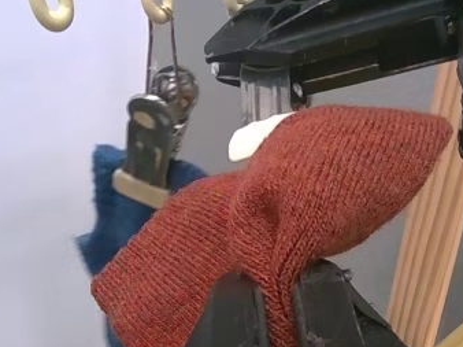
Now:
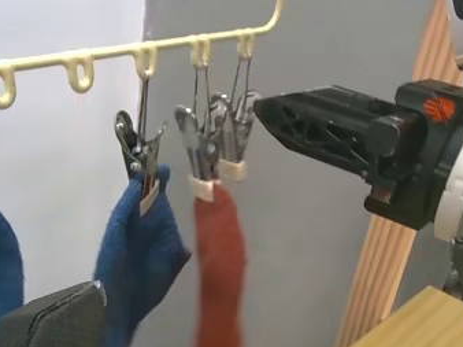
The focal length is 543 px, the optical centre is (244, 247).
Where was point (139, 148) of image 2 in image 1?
moved
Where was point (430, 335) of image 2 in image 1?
out of view
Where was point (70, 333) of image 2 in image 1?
on the gripper
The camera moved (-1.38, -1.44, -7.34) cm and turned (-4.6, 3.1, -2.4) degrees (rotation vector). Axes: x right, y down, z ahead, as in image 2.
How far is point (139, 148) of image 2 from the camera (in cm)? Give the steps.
Match in image 1: it moved, so can't triangulate
Estimated depth ≈ 25.0 cm
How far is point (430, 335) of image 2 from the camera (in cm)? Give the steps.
Match in image 1: out of view, so can't triangulate
Estimated depth ≈ 53.4 cm
